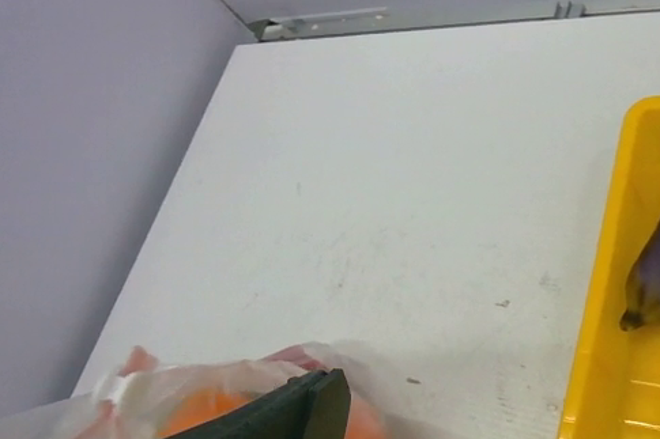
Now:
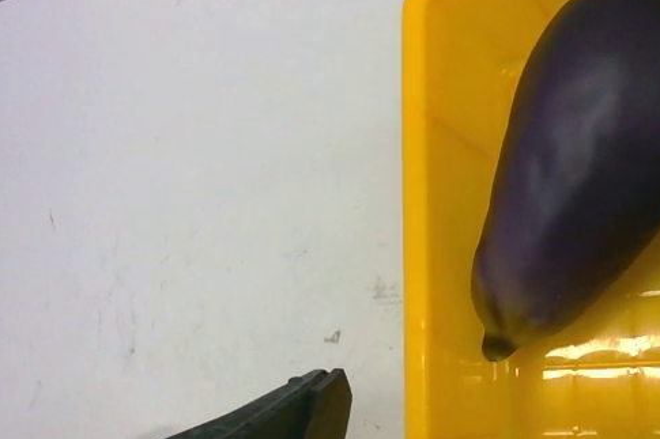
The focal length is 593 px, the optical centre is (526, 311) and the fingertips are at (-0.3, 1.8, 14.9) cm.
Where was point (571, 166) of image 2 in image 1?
out of view
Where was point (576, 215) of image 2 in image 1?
out of view
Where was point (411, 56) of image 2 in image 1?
[625, 142]
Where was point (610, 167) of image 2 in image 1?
out of view
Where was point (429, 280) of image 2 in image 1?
[610, 265]
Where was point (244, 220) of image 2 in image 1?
[452, 217]
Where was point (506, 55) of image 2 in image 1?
out of view
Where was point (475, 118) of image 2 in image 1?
[646, 187]
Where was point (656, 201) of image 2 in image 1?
out of view
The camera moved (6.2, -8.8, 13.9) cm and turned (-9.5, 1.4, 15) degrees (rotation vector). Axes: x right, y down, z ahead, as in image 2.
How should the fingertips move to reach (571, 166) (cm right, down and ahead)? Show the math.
Match in image 1: out of view, so can't triangulate
Estimated depth ≈ 19.4 cm
Right of the camera = (x - centre x) · depth / focal length = (571 - 526) · 19.4 / 593 = 1.5 cm
Down from the camera = (y - centre y) · depth / focal length = (166 - 311) · 19.4 / 593 = -4.7 cm
Offset = (right, down, depth) - fingertips = (1.5, -4.7, 19.4) - (-0.3, 1.8, 14.9) = (1.8, -6.5, 4.5) cm
Between the fingers? no
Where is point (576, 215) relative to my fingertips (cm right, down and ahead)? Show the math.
Match in image 1: out of view, so can't triangulate
Estimated depth ≈ 20.0 cm
Right of the camera = (x - centre x) · depth / focal length = (576 - 526) · 20.0 / 593 = 1.7 cm
Down from the camera = (y - centre y) · depth / focal length = (215 - 311) · 20.0 / 593 = -3.2 cm
Offset = (right, down, depth) - fingertips = (1.7, -3.2, 20.0) - (-0.3, 1.8, 14.9) = (2.0, -5.0, 5.1) cm
Between the fingers? no
